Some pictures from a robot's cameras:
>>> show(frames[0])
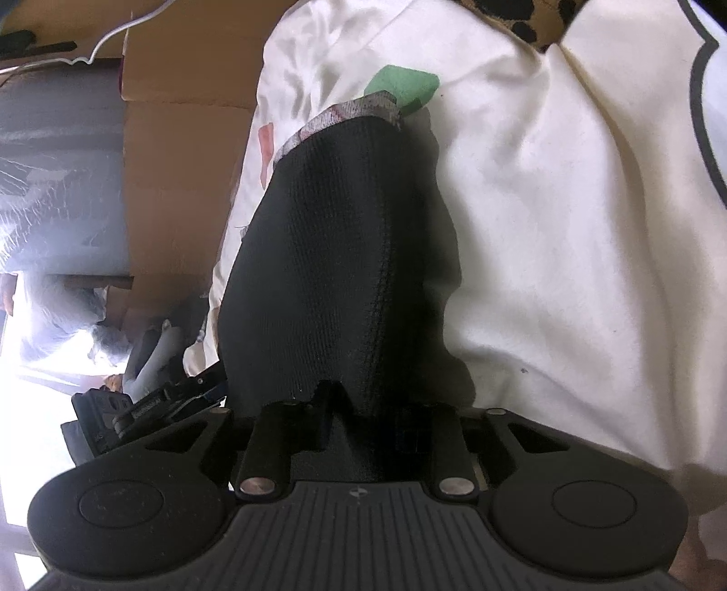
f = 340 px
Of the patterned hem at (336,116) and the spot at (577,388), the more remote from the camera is the patterned hem at (336,116).
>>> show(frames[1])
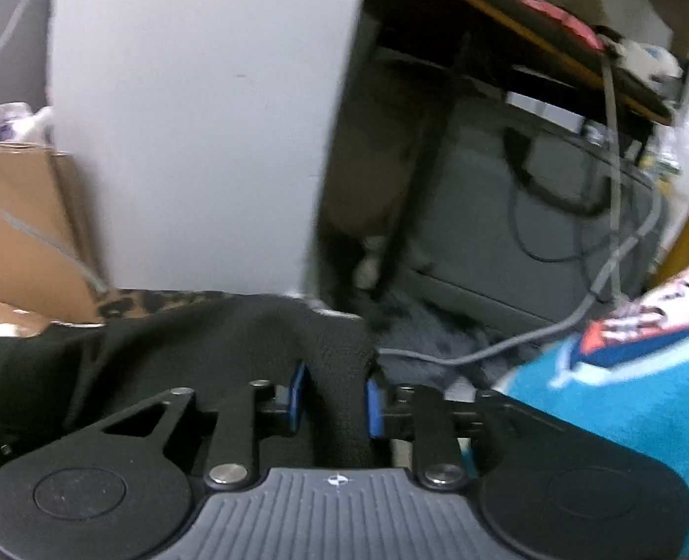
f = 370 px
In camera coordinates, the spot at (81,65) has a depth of 179 millimetres.
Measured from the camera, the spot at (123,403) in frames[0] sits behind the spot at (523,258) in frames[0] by 195 millimetres.
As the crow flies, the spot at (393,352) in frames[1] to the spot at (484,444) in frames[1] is 348 millimetres.
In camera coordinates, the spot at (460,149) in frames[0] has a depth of 109 millimetres.
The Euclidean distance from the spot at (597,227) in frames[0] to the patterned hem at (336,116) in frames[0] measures 108 millimetres.
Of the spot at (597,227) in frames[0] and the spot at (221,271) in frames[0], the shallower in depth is the spot at (597,227) in frames[0].
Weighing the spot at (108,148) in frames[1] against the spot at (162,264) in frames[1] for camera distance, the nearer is the spot at (108,148) in frames[1].
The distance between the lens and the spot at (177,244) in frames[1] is 274 millimetres.
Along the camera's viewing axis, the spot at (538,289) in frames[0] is 85 millimetres out.
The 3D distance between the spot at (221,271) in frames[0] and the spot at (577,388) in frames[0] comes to 548 millimetres.
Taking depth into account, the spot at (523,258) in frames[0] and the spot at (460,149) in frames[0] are 48 millimetres apart.
